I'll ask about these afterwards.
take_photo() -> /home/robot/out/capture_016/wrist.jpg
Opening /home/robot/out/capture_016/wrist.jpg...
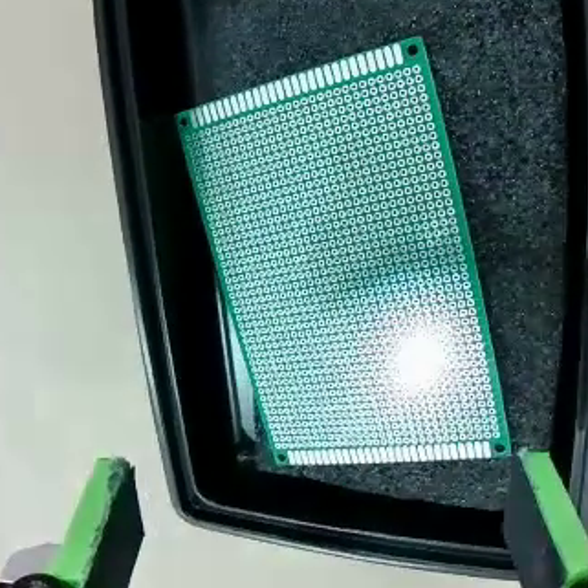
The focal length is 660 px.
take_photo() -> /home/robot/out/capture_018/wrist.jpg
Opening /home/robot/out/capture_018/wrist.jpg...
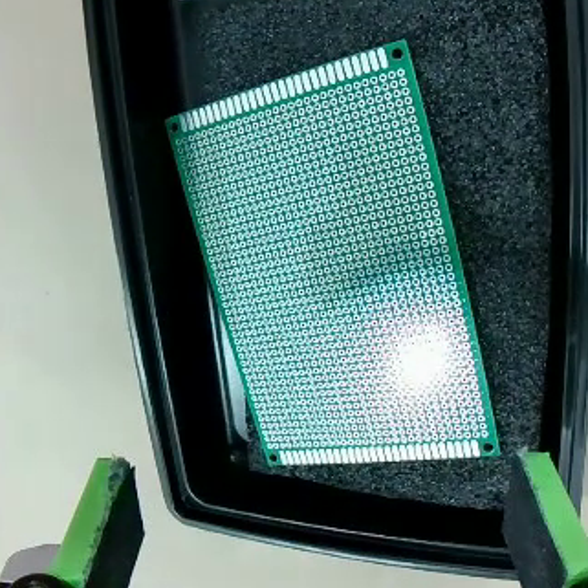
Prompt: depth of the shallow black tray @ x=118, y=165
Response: 188 millimetres

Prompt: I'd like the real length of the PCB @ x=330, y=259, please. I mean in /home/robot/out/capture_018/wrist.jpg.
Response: 122 millimetres

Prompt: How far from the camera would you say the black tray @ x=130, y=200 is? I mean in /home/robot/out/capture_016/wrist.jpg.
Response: 187 millimetres

